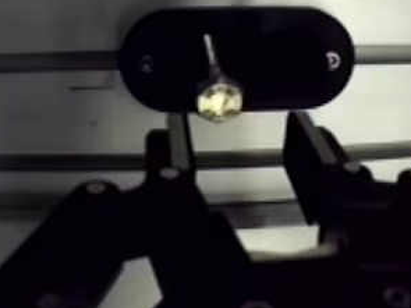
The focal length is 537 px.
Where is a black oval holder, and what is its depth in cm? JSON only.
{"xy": [282, 58], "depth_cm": 22.3}
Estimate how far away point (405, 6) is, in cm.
22.8
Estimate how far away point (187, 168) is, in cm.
14.1
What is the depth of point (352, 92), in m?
0.240
